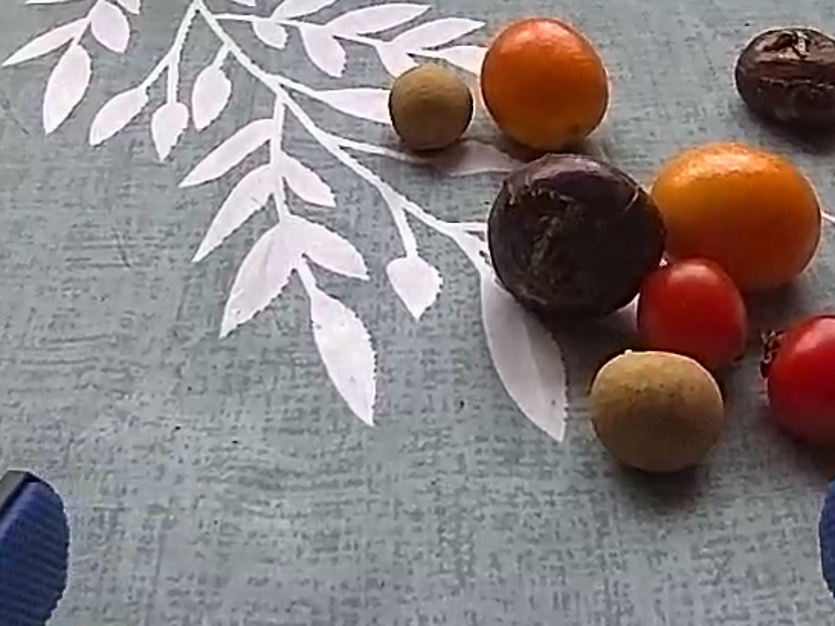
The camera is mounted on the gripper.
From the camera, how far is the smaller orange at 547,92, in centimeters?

26.9 cm.

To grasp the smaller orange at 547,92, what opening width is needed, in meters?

0.037 m.

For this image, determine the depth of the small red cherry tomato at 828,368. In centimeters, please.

18.6 cm.

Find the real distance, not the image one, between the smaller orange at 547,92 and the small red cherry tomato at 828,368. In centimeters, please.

11.9 cm.

